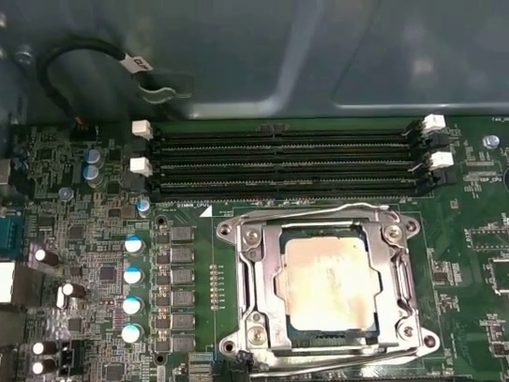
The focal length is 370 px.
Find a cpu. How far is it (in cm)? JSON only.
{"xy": [328, 282], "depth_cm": 17.2}
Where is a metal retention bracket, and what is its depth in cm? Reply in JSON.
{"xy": [252, 282], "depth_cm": 17.5}
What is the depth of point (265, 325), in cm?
17.1
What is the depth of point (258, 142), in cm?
19.5
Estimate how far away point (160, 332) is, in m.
0.174
